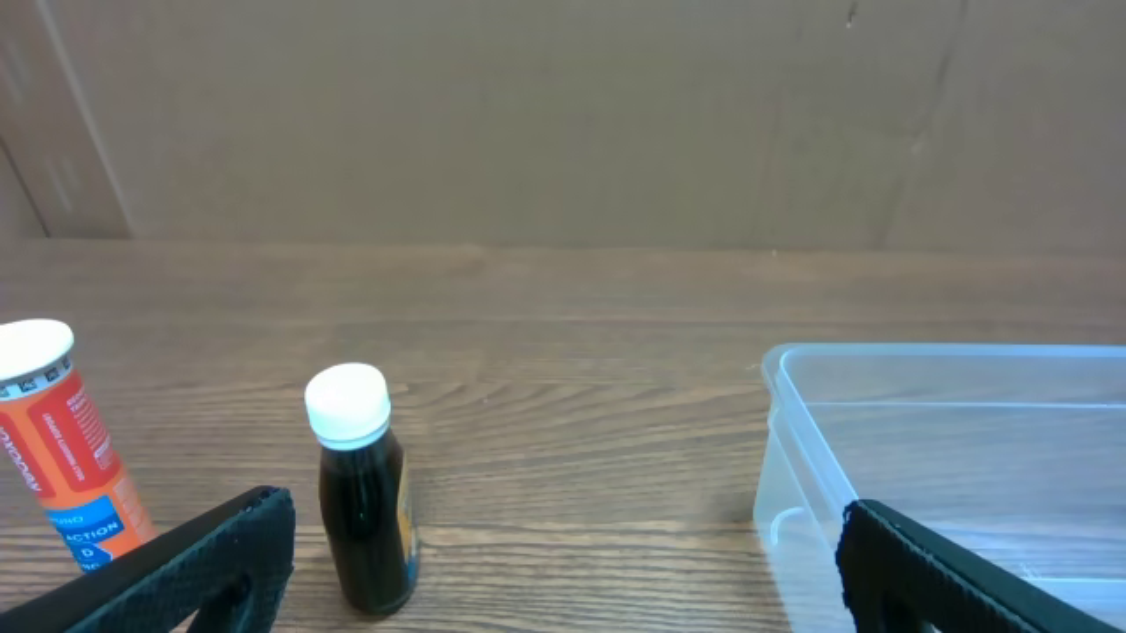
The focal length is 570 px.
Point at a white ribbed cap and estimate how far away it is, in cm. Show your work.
Position in the image: (345, 392)
Edges: (308, 415), (387, 398)
Size in pixels = sqrt((387 - 308)**2 + (415 - 398)**2) = 81 px
Physical size ~ 2.8 cm
Distance = focal length * physical size / size in pixels = 570 * 2.8 / 81 = 19.7 cm
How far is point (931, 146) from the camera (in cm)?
56.9
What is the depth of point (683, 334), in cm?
46.6
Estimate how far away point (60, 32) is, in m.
0.51
